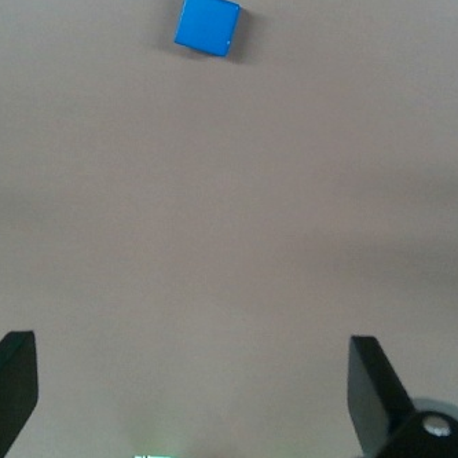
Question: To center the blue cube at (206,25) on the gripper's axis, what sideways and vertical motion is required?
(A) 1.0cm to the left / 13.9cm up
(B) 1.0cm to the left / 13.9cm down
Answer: (A)

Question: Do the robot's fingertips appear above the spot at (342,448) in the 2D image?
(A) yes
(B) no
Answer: (A)

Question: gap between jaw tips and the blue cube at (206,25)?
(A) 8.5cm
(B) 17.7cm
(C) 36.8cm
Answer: (C)

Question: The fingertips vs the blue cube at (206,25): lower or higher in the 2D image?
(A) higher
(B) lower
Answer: (B)

